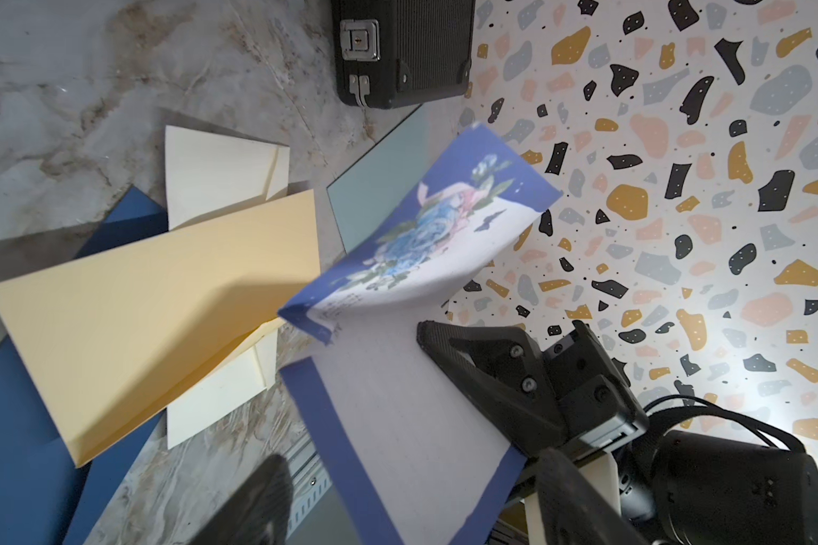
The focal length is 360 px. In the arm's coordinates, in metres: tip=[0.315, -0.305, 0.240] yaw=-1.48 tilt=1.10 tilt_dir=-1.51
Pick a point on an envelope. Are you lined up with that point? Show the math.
Envelope: at (125, 322)
Spot straight below the gripper: (45, 280)
Error right in the image ≈ 0.024 m
Error up in the image ≈ -0.039 m
Image right, in the arm's axes = (cos(yaw), sin(yaw)) = (cos(-1.48), sin(-1.48)) = (0.091, -0.996)
Image up, in the arm's axes = (-sin(yaw), cos(yaw)) = (0.996, 0.091)
Move = error right × image right + error up × image up = 0.024 × (0.091, -0.996) + (-0.039) × (0.996, 0.091) = (-0.037, -0.027) m
Target = tip + move = (0.315, -0.305) + (-0.037, -0.027) = (0.278, -0.332) m
Length of the move = √((-0.037)² + (-0.027)²) = 0.046 m
Lined up (within 0.02 m)? 0.046 ≥ 0.02, so no
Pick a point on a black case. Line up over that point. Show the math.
Black case: at (413, 9)
Spot straight below the gripper: (45, 280)
Error right in the image ≈ 0.286 m
Error up in the image ≈ 0.127 m
Image right, in the arm's axes = (cos(yaw), sin(yaw)) = (cos(-1.48), sin(-1.48)) = (0.091, -0.996)
Image up, in the arm's axes = (-sin(yaw), cos(yaw)) = (0.996, 0.091)
Move = error right × image right + error up × image up = 0.286 × (0.091, -0.996) + 0.127 × (0.996, 0.091) = (0.153, -0.273) m
Target = tip + move = (0.315, -0.305) + (0.153, -0.273) = (0.468, -0.578) m
Length of the move = √(0.153² + (-0.273)²) = 0.313 m
Lined up to begin with (within 0.02 m)? 0.313 ≥ 0.02, so no
